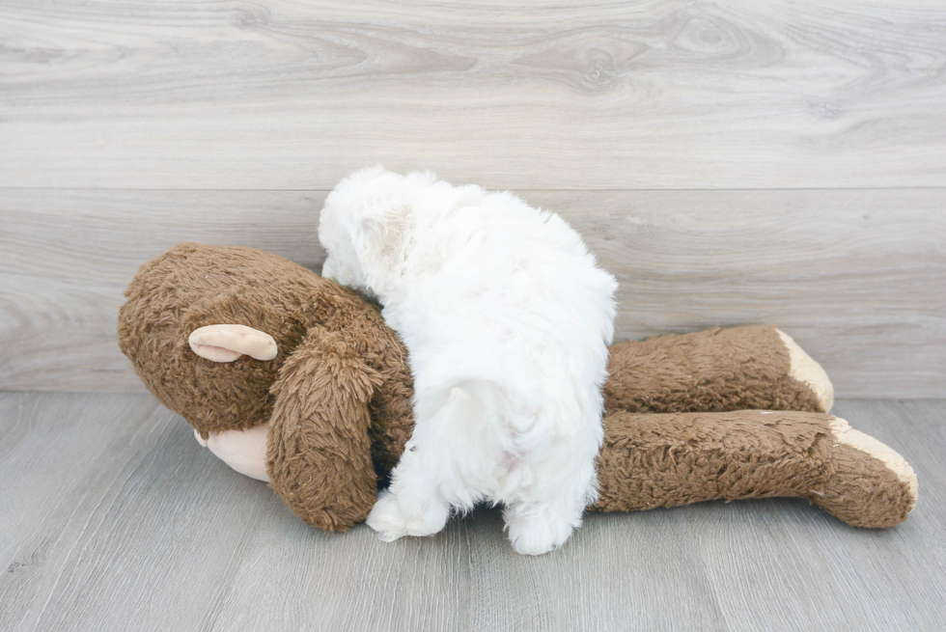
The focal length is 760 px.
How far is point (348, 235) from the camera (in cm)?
60.8
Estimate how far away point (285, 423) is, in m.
0.579
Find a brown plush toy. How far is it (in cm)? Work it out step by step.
Pixel: (355, 400)
Opposite edges: (124, 348), (911, 470)
Apparent size = sqrt((911 - 124)^2 + (470 - 348)^2) = 796 px
True size: about 63.4 cm
Distance = focal length * true size / apparent size = 760 * 63.4 / 796 = 60.5 cm
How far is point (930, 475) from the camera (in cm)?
68.3
